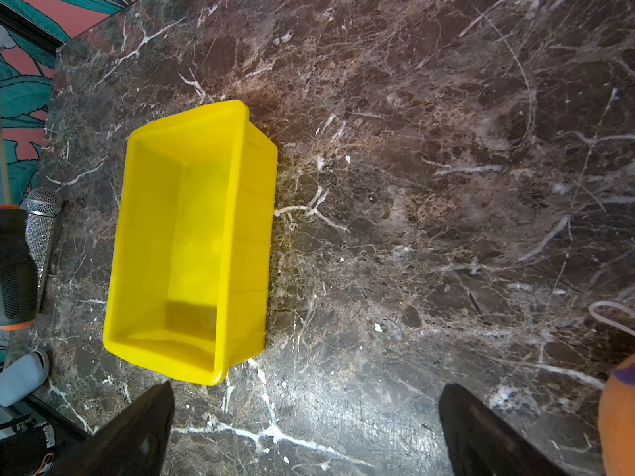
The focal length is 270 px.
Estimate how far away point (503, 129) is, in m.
0.209
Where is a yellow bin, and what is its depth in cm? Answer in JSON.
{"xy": [187, 304], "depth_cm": 33.6}
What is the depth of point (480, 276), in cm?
20.6
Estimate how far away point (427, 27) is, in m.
0.243
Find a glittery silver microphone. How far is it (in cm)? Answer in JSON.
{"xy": [41, 202], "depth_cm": 49.1}
